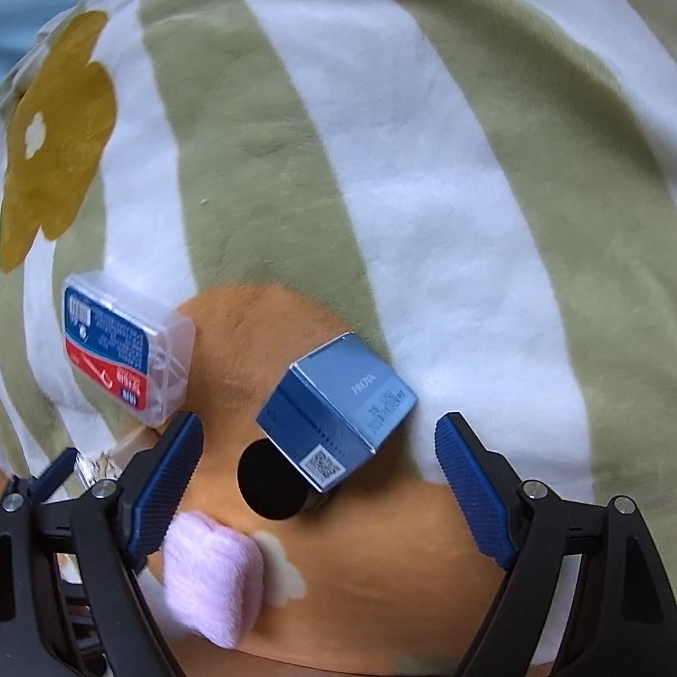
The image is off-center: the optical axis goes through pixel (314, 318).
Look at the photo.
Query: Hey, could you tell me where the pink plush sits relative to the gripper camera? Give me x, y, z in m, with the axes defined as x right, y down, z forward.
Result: (-0.049, 0.113, 0.130)
